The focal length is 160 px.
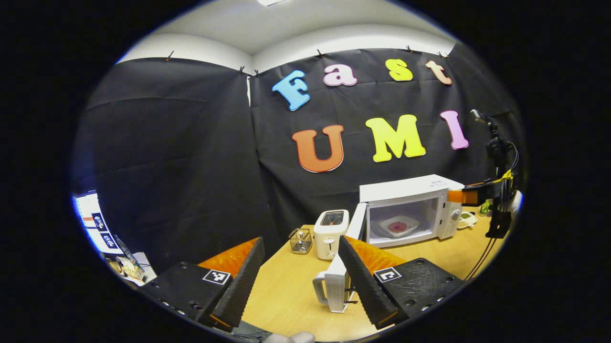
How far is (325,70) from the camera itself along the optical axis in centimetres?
80.1

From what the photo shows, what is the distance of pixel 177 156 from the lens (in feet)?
1.72

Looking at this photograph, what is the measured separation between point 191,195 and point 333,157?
0.78 m

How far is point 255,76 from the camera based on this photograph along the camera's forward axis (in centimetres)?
91.4

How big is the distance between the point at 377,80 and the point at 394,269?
1.08 m

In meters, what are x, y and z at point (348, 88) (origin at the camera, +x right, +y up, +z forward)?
(0.275, 0.611, 0.784)

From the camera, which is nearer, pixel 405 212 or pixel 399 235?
pixel 399 235

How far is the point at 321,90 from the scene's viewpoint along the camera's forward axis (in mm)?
830

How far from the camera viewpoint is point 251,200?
826 mm

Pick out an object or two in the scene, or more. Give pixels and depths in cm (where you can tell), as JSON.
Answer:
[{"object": "toaster", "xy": [329, 227], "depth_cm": 46.5}, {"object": "small wire basket", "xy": [300, 240]}]

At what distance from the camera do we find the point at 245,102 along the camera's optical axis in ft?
2.78

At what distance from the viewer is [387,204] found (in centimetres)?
41.5

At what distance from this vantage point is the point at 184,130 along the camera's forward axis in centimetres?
54.9

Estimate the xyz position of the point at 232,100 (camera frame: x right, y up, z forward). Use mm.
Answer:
(-447, 520, 770)

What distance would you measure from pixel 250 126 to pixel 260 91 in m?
0.34

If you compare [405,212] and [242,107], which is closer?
[405,212]

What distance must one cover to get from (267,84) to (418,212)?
1274 millimetres

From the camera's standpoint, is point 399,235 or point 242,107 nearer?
point 399,235
